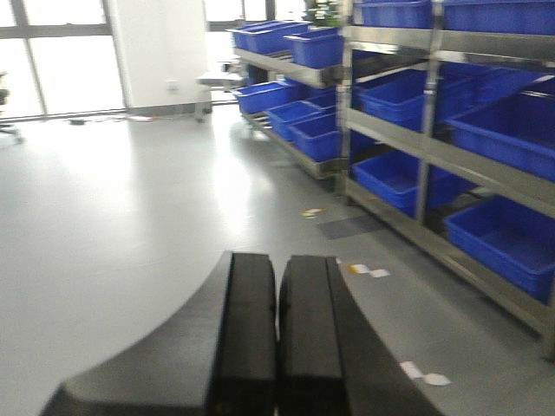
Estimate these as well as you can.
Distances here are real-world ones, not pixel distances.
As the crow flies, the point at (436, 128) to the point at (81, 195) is 211.1 centimetres.
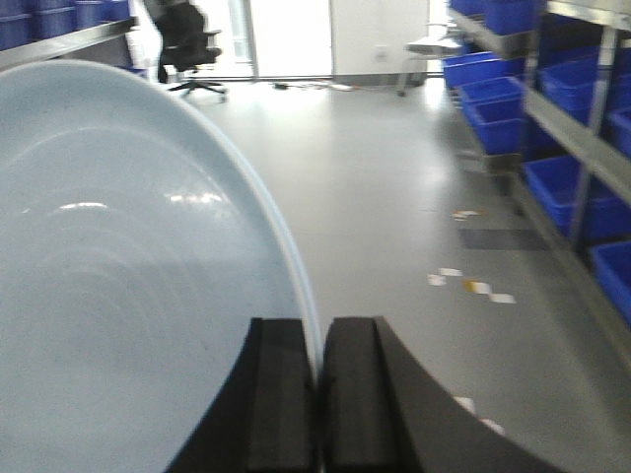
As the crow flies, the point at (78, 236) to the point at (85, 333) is 3.3 centimetres.
